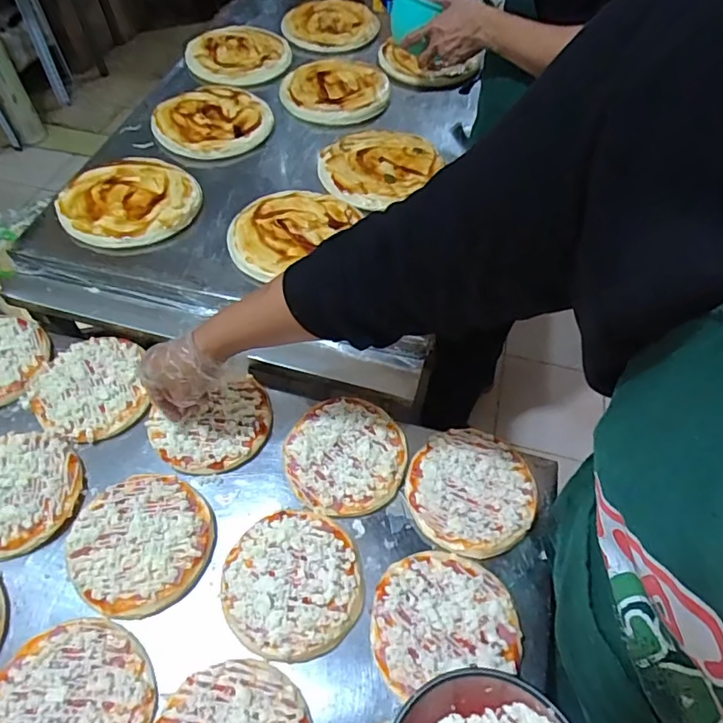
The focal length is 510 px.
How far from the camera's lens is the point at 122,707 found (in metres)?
0.482

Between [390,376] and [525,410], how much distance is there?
104.5 cm

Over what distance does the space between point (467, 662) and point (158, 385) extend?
1.378 ft

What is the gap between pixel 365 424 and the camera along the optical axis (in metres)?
0.643

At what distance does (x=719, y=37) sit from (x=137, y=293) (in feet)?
2.282

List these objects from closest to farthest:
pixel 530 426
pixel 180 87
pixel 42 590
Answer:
pixel 42 590 < pixel 180 87 < pixel 530 426

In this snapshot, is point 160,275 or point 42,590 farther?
point 160,275

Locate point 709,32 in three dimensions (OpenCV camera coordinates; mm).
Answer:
(117, -111, 173)

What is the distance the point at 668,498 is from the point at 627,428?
0.047 meters

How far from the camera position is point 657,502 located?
225 millimetres

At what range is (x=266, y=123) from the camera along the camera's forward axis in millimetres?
907

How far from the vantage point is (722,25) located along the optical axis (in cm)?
17.0

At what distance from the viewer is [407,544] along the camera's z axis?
0.586 m

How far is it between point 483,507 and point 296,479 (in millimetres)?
218

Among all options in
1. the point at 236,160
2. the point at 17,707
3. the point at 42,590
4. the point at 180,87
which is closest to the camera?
the point at 17,707

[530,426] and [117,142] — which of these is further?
[530,426]

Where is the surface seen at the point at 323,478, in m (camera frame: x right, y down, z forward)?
(-0.044, 0.137, 0.603)

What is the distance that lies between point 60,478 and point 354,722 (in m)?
0.417

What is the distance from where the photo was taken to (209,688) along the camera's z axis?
0.488 m

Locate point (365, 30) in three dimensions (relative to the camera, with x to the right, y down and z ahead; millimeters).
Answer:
(9, -725, 1127)

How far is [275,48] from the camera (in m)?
1.078

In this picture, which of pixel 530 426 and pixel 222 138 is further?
pixel 530 426

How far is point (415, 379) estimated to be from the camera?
2.207ft
